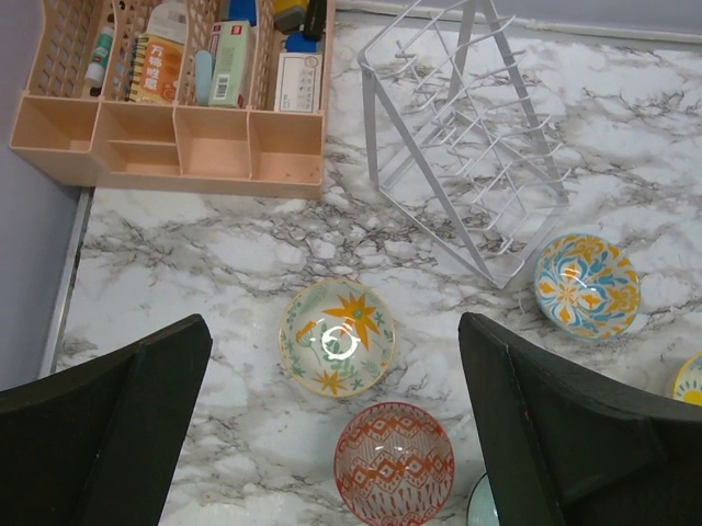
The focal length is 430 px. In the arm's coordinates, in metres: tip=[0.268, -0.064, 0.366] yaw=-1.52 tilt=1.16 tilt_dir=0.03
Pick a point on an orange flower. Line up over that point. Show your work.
Orange flower: at (358, 312)
Spot straight below the gripper: (329, 371)
Offset right in the image ≈ 0.032 m
Offset up in the image ≈ 0.065 m
Image right, in the arm's axes = (cos(yaw), sin(yaw)) = (cos(-1.52), sin(-1.52)) = (0.051, -0.999)
Image up, in the arm's axes = (-sin(yaw), cos(yaw)) = (0.999, 0.051)
Move = offset right × image right + offset up × image up = 0.032 × (0.051, -0.999) + 0.065 × (0.999, 0.051) = (0.067, -0.029) m
Target = tip + move = (0.268, -0.064) + (0.067, -0.029) = (0.335, -0.093) m
Length of the move = √(0.067² + (-0.029)²) = 0.073 m
Already lined up (within 0.02 m)? 0.073 ≥ 0.02, so no
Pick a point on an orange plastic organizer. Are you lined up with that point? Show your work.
Orange plastic organizer: at (176, 143)
Spot straight below the gripper: (329, 371)
Offset right in the image ≈ -0.178 m
Offset up in the image ≈ 0.252 m
Image right, in the arm's axes = (cos(yaw), sin(yaw)) = (cos(-1.52), sin(-1.52)) = (0.051, -0.999)
Image up, in the arm's axes = (-sin(yaw), cos(yaw)) = (0.999, 0.051)
Move = offset right × image right + offset up × image up = -0.178 × (0.051, -0.999) + 0.252 × (0.999, 0.051) = (0.243, 0.191) m
Target = tip + move = (0.268, -0.064) + (0.243, 0.191) = (0.511, 0.127) m
Length of the move = √(0.243² + 0.191²) = 0.309 m
Lined up (within 0.02 m)? 0.309 ≥ 0.02, so no
